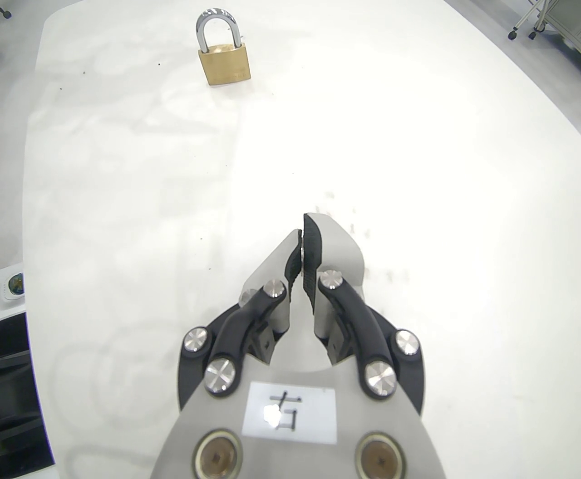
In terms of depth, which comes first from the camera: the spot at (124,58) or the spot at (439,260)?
The spot at (439,260)
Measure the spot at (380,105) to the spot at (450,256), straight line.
16.0 centimetres
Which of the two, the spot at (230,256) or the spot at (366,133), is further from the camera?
The spot at (366,133)
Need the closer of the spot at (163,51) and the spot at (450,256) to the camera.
The spot at (450,256)
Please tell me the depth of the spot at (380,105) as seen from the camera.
21.8 centimetres
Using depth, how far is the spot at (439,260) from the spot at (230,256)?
15.7 centimetres
